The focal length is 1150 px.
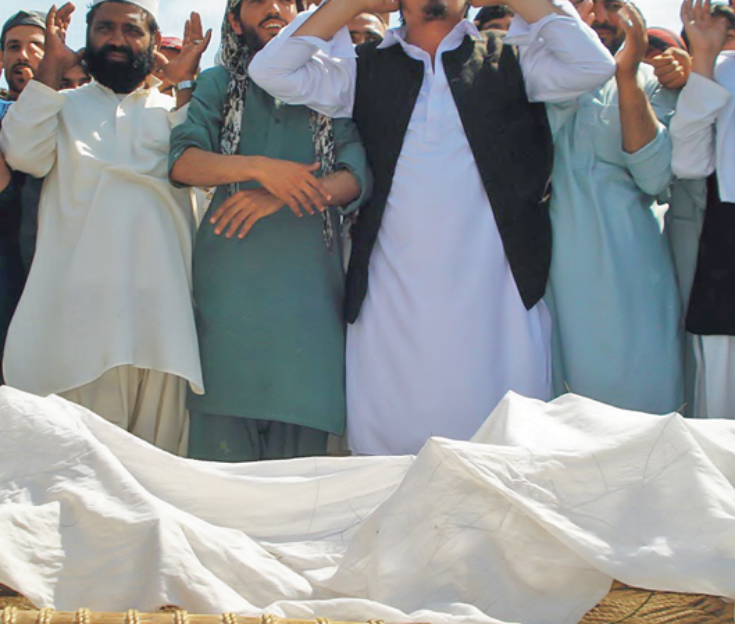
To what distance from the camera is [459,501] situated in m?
2.41

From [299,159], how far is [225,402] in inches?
33.0

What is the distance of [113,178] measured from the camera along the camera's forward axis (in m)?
3.79

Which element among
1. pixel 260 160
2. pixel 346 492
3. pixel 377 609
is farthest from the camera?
pixel 260 160

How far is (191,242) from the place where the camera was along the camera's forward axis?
3.92 metres

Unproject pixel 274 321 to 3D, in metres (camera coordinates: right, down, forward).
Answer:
(-0.30, 0.03, 3.66)

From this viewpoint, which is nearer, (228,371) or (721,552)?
(721,552)

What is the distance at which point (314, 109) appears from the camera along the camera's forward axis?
3.79 meters

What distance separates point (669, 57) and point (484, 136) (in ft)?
2.37

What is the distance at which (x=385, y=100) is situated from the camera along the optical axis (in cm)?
378

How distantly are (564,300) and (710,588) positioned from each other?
1611 millimetres

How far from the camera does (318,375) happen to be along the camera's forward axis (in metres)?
3.67

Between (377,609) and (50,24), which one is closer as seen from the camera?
(377,609)

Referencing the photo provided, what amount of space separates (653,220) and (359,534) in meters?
1.86

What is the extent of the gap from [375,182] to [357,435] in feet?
2.71

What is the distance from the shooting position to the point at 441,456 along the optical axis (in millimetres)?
2423

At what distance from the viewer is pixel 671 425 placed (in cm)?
249

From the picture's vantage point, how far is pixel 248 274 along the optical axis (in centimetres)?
371

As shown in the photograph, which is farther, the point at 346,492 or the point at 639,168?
the point at 639,168

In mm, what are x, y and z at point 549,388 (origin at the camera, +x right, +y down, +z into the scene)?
(586, 247, 3708)

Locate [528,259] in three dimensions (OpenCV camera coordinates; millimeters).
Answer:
(514, -168, 3675)

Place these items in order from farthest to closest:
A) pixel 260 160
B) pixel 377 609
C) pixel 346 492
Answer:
1. pixel 260 160
2. pixel 346 492
3. pixel 377 609

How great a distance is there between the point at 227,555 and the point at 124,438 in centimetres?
48
